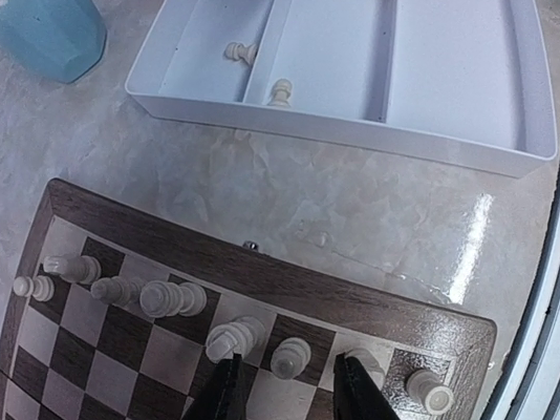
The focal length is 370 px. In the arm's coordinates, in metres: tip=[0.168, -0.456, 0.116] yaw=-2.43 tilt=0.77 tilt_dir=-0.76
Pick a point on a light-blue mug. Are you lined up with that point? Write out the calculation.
Light-blue mug: at (28, 4)
Where the gripper would land if lowered vertically: (304, 345)
Offset right in the image ≈ -0.161 m
Offset up in the image ≈ 0.190 m
Image right, in the arm's axes = (cos(yaw), sin(yaw)) = (cos(-2.43), sin(-2.43)) = (-0.757, -0.653)
Image up, in the arm's axes = (-sin(yaw), cos(yaw)) = (0.653, -0.757)
Move = offset right × image right + offset up × image up = -0.161 × (-0.757, -0.653) + 0.190 × (0.653, -0.757) = (0.246, -0.039) m
New position = tip + move = (0.168, -0.456) + (0.246, -0.039) = (0.414, -0.495) m
Length of the move = √(0.246² + (-0.039)²) = 0.249 m
Lined up (within 0.02 m)? 0.249 ≥ 0.02, so no
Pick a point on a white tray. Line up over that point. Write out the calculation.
White tray: at (427, 67)
Where the gripper would land if lowered vertically: (304, 345)
Offset right in the image ≈ 0.090 m
Offset up in the image ≈ 0.168 m
Image right, in the arm's axes = (cos(yaw), sin(yaw)) = (cos(-2.43), sin(-2.43)) = (-0.757, -0.653)
Image up, in the arm's axes = (-sin(yaw), cos(yaw)) = (0.653, -0.757)
Move = offset right × image right + offset up × image up = 0.090 × (-0.757, -0.653) + 0.168 × (0.653, -0.757) = (0.042, -0.186) m
New position = tip + move = (0.168, -0.456) + (0.042, -0.186) = (0.210, -0.642) m
Length of the move = √(0.042² + (-0.186)²) = 0.191 m
Lined up before moving (within 0.02 m)? 0.191 ≥ 0.02, so no
